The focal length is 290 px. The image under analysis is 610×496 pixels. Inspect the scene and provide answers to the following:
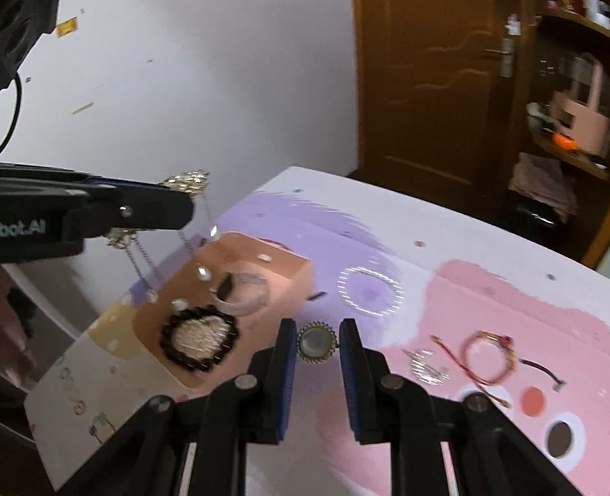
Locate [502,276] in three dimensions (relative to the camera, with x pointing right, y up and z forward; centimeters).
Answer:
(26.0, -3.8, 31.0)

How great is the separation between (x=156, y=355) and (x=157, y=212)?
8.39 inches

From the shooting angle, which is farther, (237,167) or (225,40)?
(237,167)

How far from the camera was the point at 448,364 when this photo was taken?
23.9 cm

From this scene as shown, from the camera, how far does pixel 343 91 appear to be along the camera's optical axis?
4.437 feet

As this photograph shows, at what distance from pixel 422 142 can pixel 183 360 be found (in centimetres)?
154.3

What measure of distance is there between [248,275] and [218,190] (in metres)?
0.78

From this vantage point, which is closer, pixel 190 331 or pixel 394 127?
pixel 190 331

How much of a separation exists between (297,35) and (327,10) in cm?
26.2

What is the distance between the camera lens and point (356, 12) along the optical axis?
1.11m

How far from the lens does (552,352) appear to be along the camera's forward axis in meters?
0.22

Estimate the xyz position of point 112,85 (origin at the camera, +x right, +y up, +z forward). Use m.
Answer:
(-0.539, 0.450, 0.562)

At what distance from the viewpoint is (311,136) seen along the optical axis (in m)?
1.32

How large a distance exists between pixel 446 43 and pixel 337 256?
1308mm

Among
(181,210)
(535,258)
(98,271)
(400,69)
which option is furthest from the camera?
(400,69)

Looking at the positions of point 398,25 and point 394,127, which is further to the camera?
point 394,127

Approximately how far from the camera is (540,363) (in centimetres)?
21.3

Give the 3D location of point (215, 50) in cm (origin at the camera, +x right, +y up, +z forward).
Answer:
(-30.4, 65.6, 74.9)

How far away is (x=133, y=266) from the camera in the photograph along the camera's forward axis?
33.05 inches

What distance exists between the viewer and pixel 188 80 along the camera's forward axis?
0.74m

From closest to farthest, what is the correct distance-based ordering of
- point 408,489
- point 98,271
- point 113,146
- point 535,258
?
point 408,489 < point 535,258 < point 113,146 < point 98,271

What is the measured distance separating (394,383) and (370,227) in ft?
1.12

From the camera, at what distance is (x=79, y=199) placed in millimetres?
64
